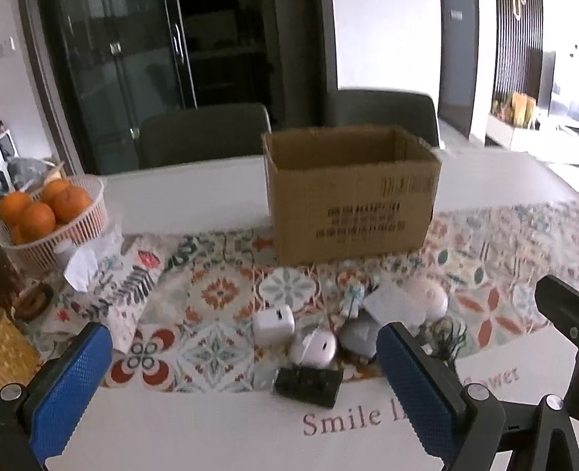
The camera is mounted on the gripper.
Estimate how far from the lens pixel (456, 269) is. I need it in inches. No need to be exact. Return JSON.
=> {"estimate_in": 18}
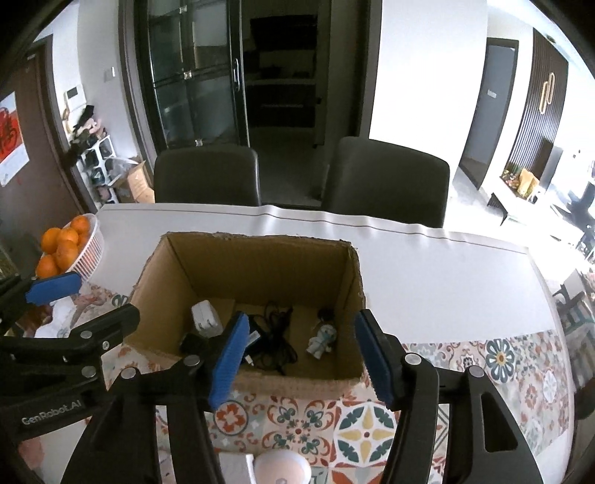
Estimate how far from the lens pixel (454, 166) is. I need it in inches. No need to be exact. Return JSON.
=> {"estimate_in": 44}
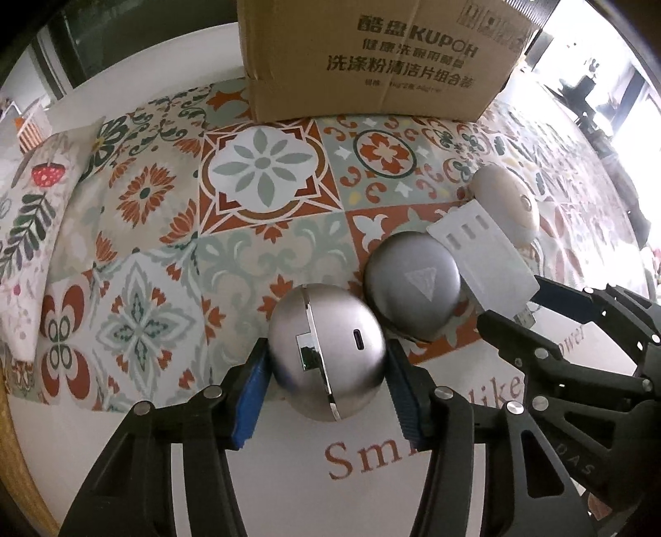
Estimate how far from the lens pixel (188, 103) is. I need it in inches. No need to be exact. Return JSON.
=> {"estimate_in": 7}
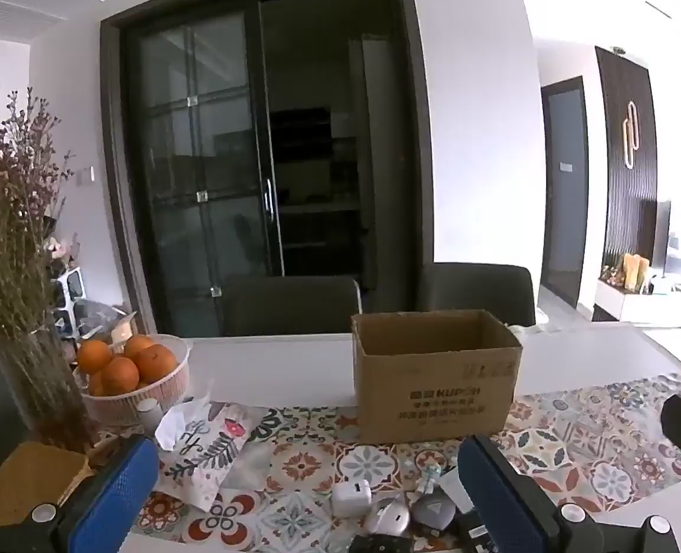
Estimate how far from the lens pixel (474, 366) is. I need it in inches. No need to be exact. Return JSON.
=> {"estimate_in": 18}
